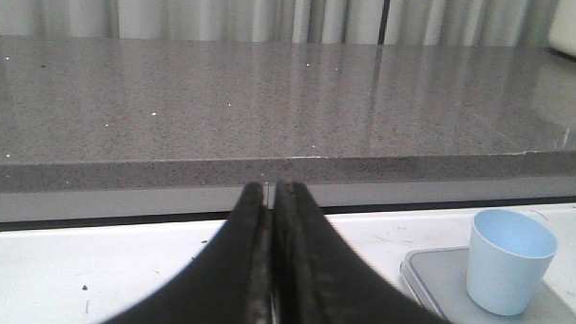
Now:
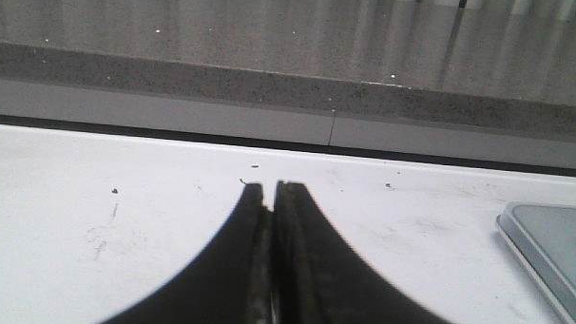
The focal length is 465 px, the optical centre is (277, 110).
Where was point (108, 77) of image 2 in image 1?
[67, 181]
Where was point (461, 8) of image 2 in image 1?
[380, 44]
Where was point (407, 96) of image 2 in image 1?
[325, 164]
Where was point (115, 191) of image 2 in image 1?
[85, 288]
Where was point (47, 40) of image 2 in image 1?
[8, 155]
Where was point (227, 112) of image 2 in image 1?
[176, 195]
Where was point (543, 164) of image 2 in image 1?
[444, 201]
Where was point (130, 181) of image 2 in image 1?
[96, 275]
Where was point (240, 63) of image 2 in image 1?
[183, 153]
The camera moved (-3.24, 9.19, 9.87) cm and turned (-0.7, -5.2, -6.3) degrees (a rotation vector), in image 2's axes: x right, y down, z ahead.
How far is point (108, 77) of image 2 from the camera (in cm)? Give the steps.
In image 1: (67, 181)
Lens distortion: small
With the camera's turn undone = (67, 181) rotated by (0.7, 5.2, 6.3) degrees = (110, 152)
Shift in y = 152 - 77 = 75 px
Pixels from centre = 152 - 110 = 42 px
Depth = (focal length · move down - pixels from centre · move ahead) / shift = (465 · 9.19 - 42 · 9.87) / 75 = (4273.35 - 414.54) / 75 = 3858.81 / 75 = 51.5 cm
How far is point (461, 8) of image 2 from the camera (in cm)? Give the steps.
In image 1: (380, 44)
Lens distortion: small
With the camera's turn undone = (380, 44) rotated by (0.7, 5.2, 6.3) degrees = (433, 51)
Shift in y = 51 - 8 = 43 px
Pixels from centre = 51 - 110 = -59 px
Depth = (focal length · move down - pixels from centre · move ahead) / shift = (465 · 9.19 - (-59) · 9.87) / 43 = (4273.35 - (-582.33)) / 43 = 4855.68 / 43 = 112.9 cm
